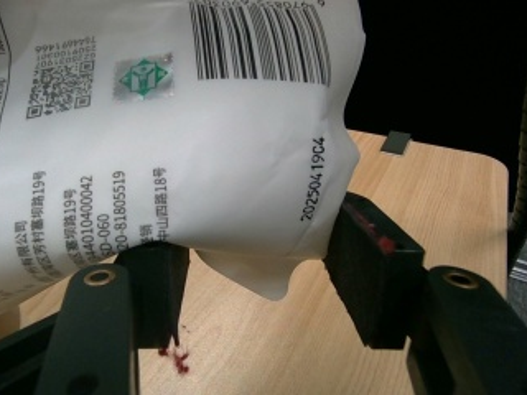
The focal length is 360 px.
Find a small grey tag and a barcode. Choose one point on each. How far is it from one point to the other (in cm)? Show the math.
Small grey tag: pixel (144, 78), depth ~ 7.2 cm
Barcode: pixel (259, 41), depth ~ 7.4 cm
Difference in the image plane ~ 2.5 cm
Depth difference = 7.4 - 7.2 = 0.2 cm
Straight-line distance = sqrt(difference in the image plane**2 + depth difference**2) = sqrt(2.5**2 + 0.2**2) = 2.5 cm
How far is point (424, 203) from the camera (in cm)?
27.8
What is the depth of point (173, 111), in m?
0.07
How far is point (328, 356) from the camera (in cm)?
18.4
